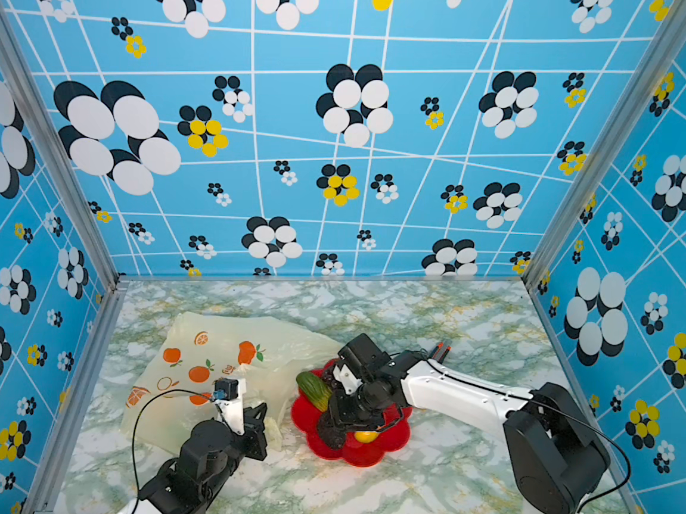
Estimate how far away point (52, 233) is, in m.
0.992
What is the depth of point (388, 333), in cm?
111.2
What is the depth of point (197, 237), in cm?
117.0
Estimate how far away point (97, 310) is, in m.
1.217
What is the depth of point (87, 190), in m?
1.049
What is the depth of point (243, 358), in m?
0.970
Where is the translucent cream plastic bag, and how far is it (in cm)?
(178, 358), 99.7 cm
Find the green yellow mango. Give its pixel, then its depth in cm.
(312, 387), 92.4 cm
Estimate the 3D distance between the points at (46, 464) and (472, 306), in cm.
109.2
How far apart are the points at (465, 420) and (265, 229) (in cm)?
73.8
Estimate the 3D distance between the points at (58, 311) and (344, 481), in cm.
74.9
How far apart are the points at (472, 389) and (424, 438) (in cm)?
39.8
